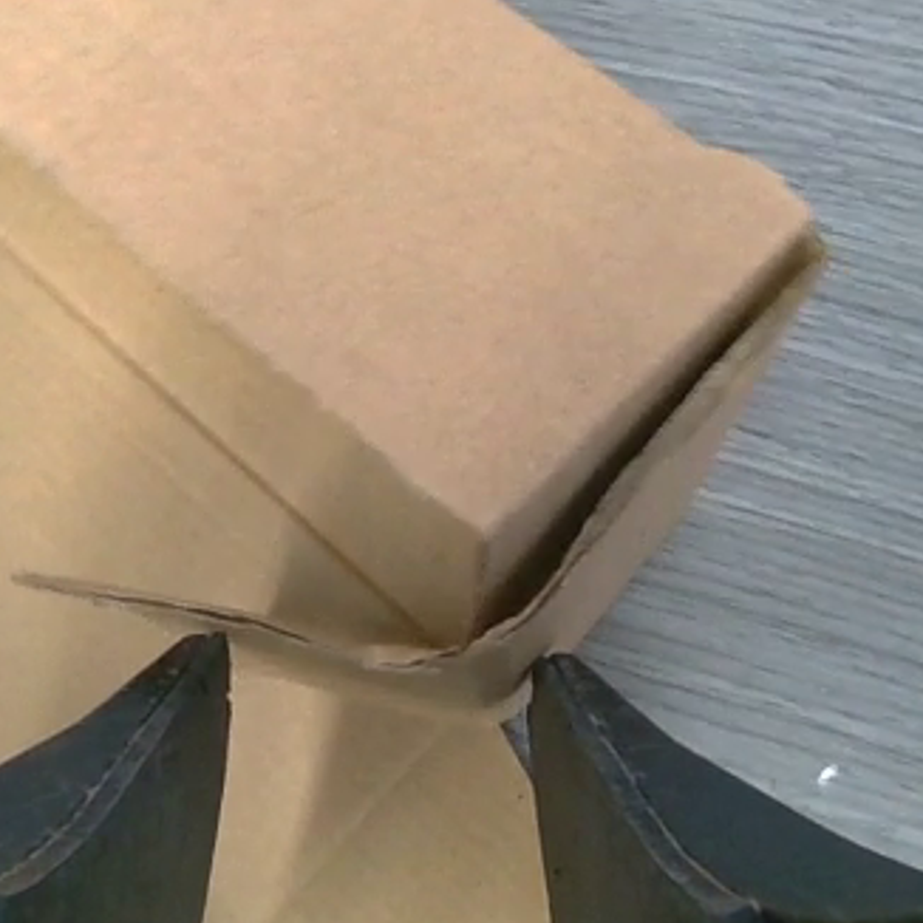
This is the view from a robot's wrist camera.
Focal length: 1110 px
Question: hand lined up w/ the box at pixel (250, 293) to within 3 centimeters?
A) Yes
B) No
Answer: B) No

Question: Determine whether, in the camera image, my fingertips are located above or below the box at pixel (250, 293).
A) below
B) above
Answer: A) below

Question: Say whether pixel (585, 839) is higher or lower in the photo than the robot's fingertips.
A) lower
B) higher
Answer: A) lower

